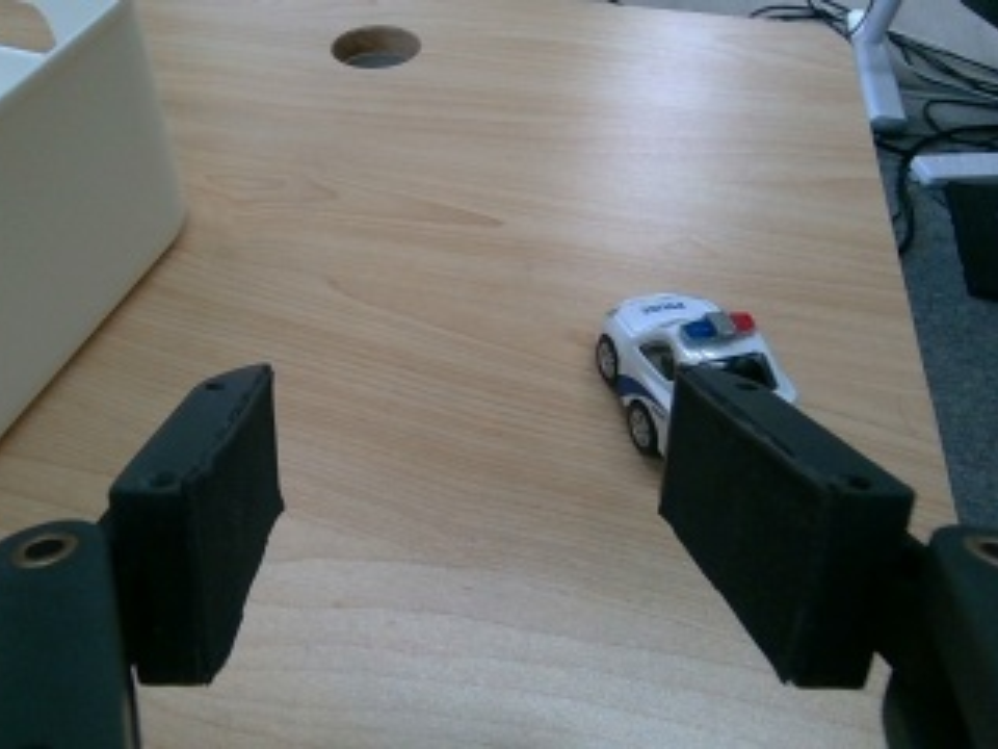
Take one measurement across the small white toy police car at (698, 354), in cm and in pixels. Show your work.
Physical span ≈ 4.2 cm
Endpoints: (616, 388), (754, 331)
Span in pixels = √((754 - 616)² + (388 - 331)²) = 149 px
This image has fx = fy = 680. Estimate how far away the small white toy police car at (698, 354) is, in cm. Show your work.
Depth = focal length × physical span / span in pixels = 680 × 4.2 / 149 = 19.2 cm
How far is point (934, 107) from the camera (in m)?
1.535
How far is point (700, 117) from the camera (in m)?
0.323
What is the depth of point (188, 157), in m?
0.312
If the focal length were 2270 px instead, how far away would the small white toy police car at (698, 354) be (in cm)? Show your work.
Depth = focal length × physical span / span in pixels = 2270 × 4.2 / 149 = 64.0 cm
